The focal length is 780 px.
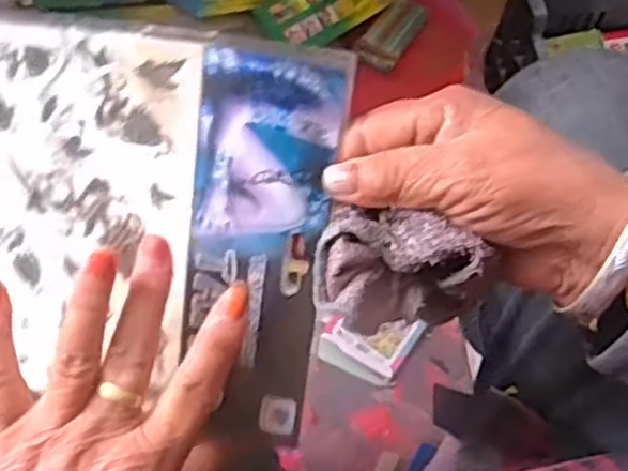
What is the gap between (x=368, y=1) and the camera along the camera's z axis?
982 millimetres

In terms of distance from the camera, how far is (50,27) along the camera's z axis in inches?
12.73

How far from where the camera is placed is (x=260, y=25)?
917 mm

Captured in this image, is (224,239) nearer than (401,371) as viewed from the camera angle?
Yes

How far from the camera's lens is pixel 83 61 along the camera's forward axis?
1.056 feet

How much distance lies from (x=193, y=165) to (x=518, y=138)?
126 millimetres

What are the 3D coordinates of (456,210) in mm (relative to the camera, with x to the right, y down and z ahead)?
(53, -9, 300)

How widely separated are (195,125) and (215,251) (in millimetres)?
50

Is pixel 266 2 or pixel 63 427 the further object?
pixel 266 2

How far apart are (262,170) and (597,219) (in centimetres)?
12.9

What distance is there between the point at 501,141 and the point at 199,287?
0.132 metres

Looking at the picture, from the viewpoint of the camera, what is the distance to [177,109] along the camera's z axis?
0.315 metres

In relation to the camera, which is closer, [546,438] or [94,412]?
[94,412]

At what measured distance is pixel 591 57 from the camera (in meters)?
0.451

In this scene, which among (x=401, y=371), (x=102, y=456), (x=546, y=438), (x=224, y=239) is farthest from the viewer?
(x=401, y=371)

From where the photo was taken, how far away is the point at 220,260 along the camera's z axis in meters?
0.321

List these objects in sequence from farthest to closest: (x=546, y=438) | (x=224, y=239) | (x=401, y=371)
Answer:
(x=401, y=371) > (x=546, y=438) > (x=224, y=239)

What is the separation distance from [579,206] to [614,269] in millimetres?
28

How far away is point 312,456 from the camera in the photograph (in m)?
0.808

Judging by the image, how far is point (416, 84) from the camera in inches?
37.27

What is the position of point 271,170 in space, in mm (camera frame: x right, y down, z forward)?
(-17, -25, 315)

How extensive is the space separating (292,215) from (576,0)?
2.277ft

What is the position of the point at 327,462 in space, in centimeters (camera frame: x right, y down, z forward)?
(1.5, 23.9, 80.6)
